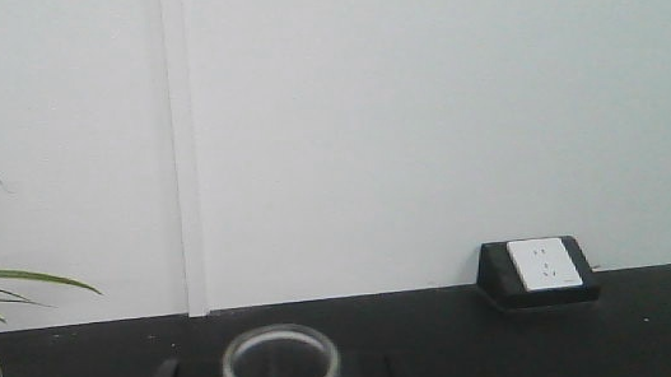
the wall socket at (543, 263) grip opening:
8.5 cm
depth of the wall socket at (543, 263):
92.1 cm
